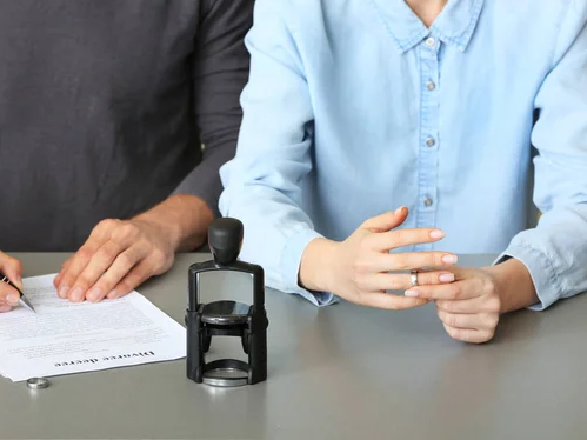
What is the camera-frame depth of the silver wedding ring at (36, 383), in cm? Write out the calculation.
Edges: (26, 383), (50, 383)
Real size parallel to the image plane ≈ 2.6 cm
Size in pixels = 50 − 26 = 24 px
Focal length ≈ 1920 px
Distance from the camera = focal length × real size ÷ size in pixels = 1920 × 2.6 ÷ 24 = 208.0 cm
